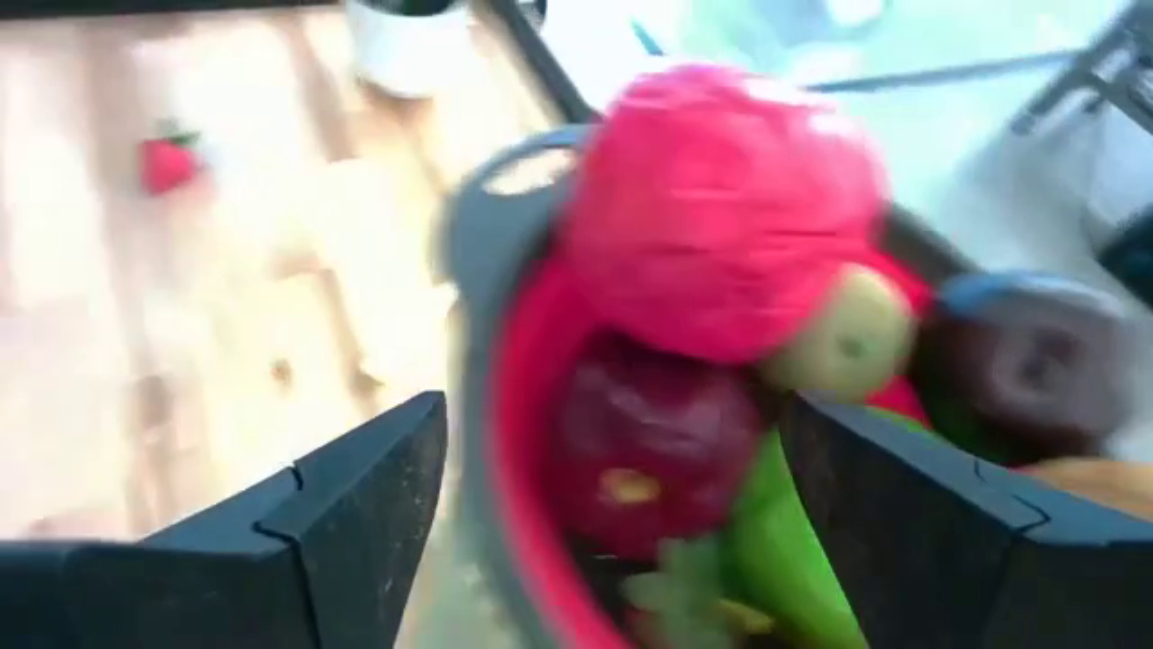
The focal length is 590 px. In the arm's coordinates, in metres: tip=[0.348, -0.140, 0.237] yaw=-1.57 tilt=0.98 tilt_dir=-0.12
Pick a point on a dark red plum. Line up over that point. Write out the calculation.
Dark red plum: pixel (651, 433)
Going straight down, the gripper lands at: (567, 526)
Gap right in the picture ≈ 0.016 m
Gap up in the picture ≈ 0.016 m
Picture right, in the arm's axes = (cos(yaw), sin(yaw)) = (cos(-1.57), sin(-1.57)) = (0.001, -1.000)
Picture up, in the arm's axes = (-sin(yaw), cos(yaw)) = (1.000, 0.001)
Move = gap right × picture right + gap up × picture up = 0.016 × (0.001, -1.000) + 0.016 × (1.000, 0.001) = (0.016, -0.016) m
Target = tip + move = (0.348, -0.140) + (0.016, -0.016) = (0.364, -0.156) m
Distance to move = √(0.016² + (-0.016)²) = 0.023 m
Lined up already (within 0.02 m)? 0.023 ≥ 0.02, so no
